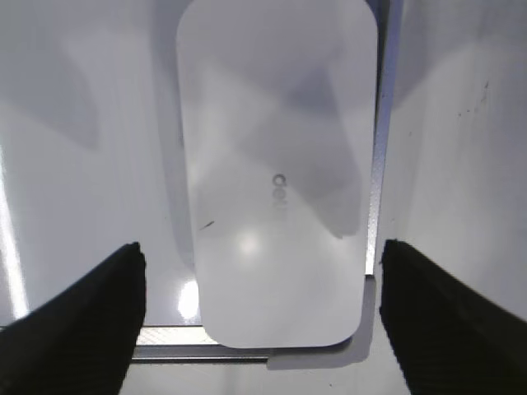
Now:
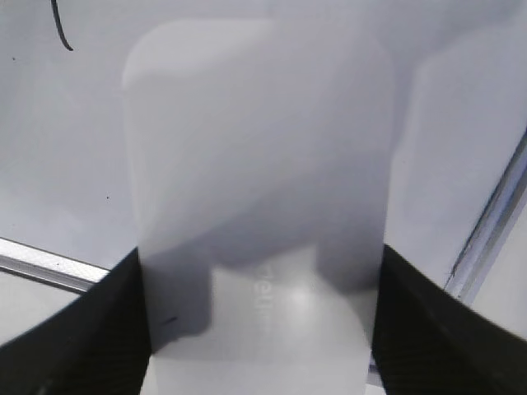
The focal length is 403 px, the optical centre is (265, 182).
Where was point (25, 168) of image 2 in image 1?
out of view
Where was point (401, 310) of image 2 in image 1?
on the gripper
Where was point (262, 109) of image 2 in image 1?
out of view
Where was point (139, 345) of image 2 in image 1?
on the gripper
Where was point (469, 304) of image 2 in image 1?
[413, 233]
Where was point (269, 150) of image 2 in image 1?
out of view
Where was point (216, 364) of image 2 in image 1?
out of view
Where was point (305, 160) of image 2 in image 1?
out of view
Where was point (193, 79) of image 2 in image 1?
out of view
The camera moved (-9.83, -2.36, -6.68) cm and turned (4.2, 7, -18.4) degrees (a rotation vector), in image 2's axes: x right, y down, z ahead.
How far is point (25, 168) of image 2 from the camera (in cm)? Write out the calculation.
In image 1: out of view, so can't triangulate
Estimated depth ≈ 23.0 cm
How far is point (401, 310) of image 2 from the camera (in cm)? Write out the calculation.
In image 1: it moves with the camera, so can't triangulate
Estimated depth ≈ 8.8 cm
